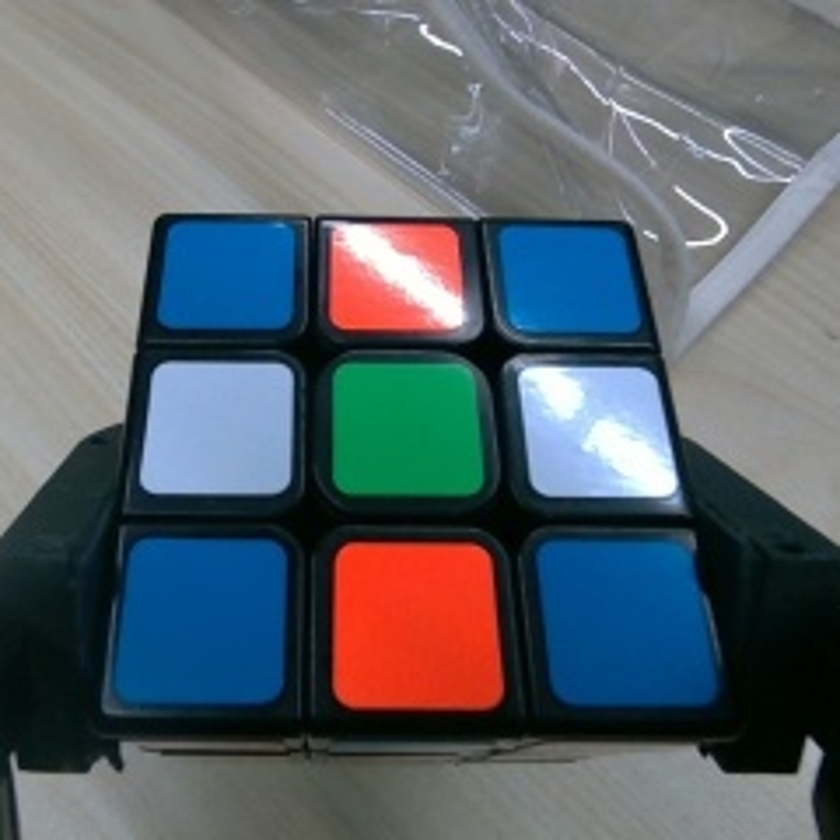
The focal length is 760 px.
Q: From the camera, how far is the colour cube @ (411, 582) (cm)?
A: ~7.1 cm
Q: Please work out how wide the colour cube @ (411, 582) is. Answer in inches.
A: ~2.2 in
